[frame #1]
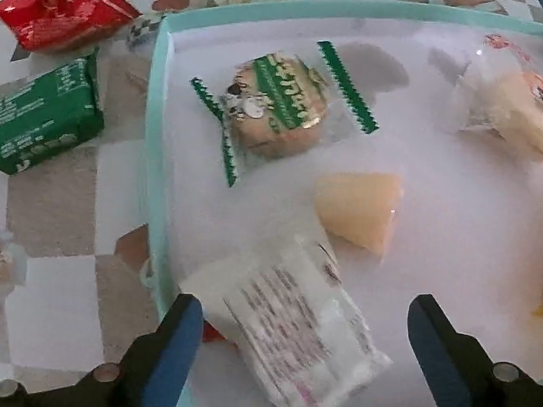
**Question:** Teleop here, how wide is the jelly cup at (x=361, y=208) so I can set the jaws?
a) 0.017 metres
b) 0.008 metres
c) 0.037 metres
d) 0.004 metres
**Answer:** c) 0.037 metres

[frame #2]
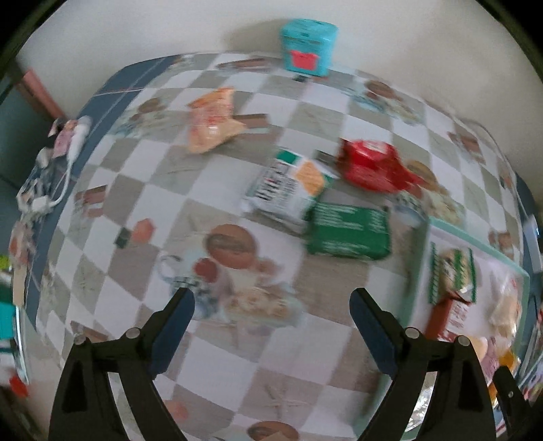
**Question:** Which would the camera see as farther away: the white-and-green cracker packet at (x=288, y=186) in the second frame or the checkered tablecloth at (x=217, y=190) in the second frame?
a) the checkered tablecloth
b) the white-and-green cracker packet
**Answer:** a) the checkered tablecloth

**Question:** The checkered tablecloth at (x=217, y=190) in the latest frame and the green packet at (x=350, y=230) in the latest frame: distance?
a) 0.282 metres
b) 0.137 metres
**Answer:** b) 0.137 metres

